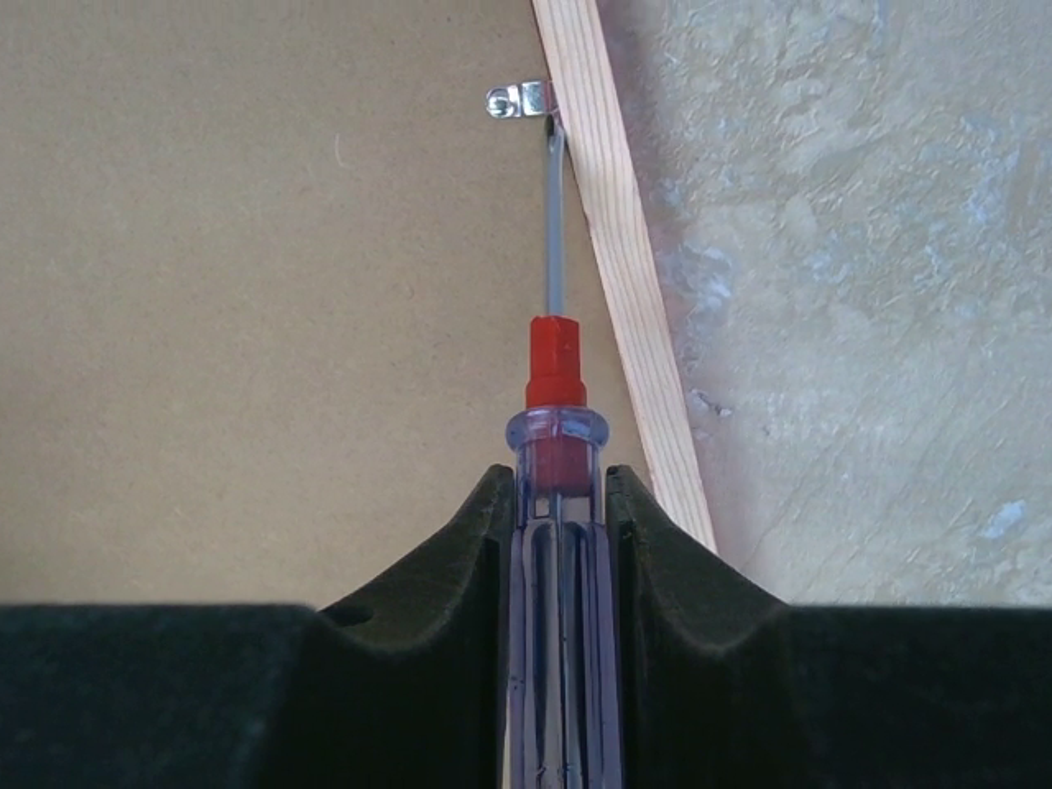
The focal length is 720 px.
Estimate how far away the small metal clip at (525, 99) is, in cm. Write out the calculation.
Real size ≈ 1.8 cm
Edges: (486, 103), (555, 96)
Apparent size = √((555 - 486)² + (103 - 96)²) = 69 px
Depth = focal length × real size / apparent size = 720 × 1.8 / 69 = 18.8 cm
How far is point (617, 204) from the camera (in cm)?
18.8
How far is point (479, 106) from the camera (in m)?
0.186
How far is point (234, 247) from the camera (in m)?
0.206
